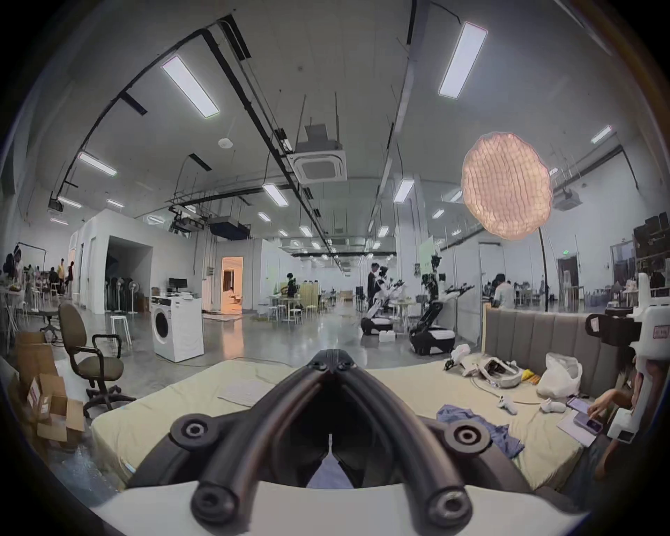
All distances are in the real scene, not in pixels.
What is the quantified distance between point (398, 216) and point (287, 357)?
19.287 ft

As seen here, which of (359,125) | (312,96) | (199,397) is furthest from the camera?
(359,125)

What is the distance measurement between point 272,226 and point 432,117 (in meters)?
7.337

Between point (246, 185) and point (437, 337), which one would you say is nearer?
point (437, 337)

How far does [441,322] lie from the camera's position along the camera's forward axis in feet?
13.393

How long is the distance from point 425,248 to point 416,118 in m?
3.467

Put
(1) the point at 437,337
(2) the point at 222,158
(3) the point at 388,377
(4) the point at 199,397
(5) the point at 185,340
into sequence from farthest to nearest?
(2) the point at 222,158 > (1) the point at 437,337 > (5) the point at 185,340 > (3) the point at 388,377 > (4) the point at 199,397

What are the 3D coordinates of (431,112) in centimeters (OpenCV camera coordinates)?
(240.8, -394.1, 356.5)

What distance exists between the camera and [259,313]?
685.0 centimetres

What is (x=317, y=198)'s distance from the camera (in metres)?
8.476

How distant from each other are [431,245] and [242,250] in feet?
22.611

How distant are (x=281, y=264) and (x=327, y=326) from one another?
12.580 ft

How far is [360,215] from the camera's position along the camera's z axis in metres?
8.999

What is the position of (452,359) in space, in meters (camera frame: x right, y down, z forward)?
(0.749, 0.583, 1.044)

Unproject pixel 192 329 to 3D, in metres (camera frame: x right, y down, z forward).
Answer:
(-1.963, 0.832, 2.169)

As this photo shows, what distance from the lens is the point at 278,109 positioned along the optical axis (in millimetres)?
3709

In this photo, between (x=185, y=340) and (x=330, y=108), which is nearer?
(x=185, y=340)

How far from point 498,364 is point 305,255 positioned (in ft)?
25.344

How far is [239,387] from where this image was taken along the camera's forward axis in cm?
79.6

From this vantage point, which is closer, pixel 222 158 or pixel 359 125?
pixel 359 125

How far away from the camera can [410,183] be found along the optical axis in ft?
13.722

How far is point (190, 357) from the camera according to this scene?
80.86 inches

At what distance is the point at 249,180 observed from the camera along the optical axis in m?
6.436
